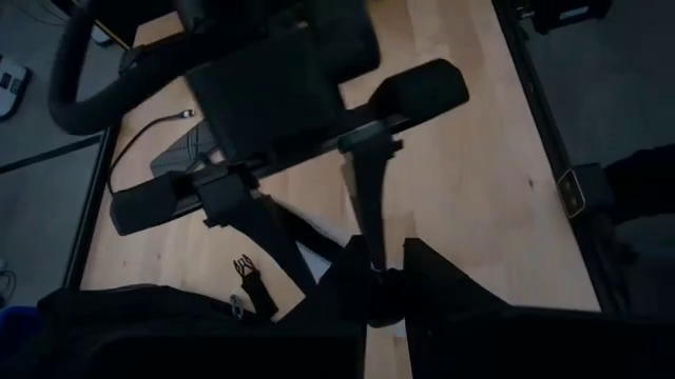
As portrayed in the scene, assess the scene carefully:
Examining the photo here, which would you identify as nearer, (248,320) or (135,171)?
(248,320)

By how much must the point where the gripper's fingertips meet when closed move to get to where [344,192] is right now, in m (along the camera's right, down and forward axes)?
(-0.004, -0.020, 0.362)

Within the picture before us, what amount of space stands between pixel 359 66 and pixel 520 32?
0.47 m

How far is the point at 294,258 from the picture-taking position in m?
0.19

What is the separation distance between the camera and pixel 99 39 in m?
2.90

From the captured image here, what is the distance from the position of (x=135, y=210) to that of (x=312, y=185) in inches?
13.27

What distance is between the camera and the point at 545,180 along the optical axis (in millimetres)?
390

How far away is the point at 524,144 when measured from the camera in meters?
0.41

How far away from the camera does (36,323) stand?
1223mm

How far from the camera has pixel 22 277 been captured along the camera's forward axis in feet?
6.75

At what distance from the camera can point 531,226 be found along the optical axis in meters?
0.38

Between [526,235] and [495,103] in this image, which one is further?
[495,103]

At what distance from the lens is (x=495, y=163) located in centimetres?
41.7

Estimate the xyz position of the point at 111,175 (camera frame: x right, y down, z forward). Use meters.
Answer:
(-0.443, -0.034, 0.656)

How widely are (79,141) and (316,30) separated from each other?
9.829 feet

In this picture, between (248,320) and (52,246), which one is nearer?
(248,320)

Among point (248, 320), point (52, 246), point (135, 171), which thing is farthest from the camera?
point (52, 246)

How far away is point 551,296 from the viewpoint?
1.135 feet

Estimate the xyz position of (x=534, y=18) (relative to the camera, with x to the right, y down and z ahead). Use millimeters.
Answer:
(377, -339, 656)

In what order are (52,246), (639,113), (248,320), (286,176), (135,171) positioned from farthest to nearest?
(52,246), (639,113), (135,171), (286,176), (248,320)

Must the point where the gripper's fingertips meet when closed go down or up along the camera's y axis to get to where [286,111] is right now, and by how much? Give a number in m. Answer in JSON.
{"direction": "up", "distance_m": 0.048}

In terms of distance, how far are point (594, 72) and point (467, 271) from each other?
1419 millimetres

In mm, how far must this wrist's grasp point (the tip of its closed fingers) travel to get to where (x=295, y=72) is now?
67

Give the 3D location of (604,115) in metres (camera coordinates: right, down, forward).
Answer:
(0.998, -0.293, 1.273)

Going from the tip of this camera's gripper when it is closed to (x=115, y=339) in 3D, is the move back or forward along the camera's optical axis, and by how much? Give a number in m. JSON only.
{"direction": "back", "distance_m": 0.075}

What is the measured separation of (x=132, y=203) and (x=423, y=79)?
15.4cm

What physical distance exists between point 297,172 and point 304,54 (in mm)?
398
